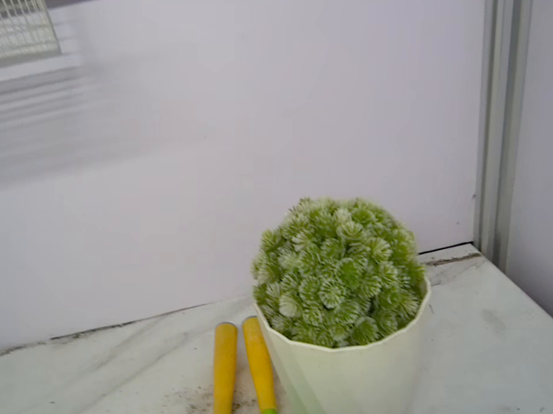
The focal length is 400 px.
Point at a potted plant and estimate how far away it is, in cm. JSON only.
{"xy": [342, 289], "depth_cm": 27.5}
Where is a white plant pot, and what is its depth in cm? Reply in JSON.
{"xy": [350, 388], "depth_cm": 28.1}
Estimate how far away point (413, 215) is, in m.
0.521
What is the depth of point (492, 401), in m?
0.350
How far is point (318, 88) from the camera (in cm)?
43.7
